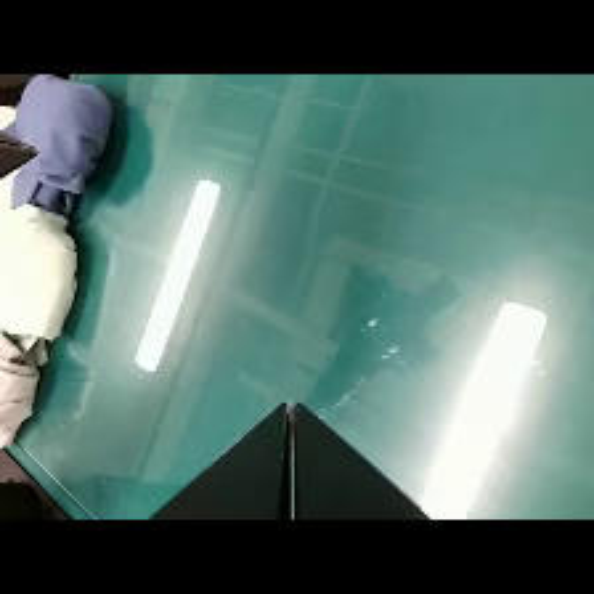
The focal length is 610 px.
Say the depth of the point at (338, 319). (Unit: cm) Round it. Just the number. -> 53
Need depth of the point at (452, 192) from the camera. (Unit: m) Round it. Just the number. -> 0.47
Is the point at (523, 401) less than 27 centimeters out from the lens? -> No
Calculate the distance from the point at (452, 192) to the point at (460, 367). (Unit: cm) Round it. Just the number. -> 14
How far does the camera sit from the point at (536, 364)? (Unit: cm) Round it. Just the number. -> 42
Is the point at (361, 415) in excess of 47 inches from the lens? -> No
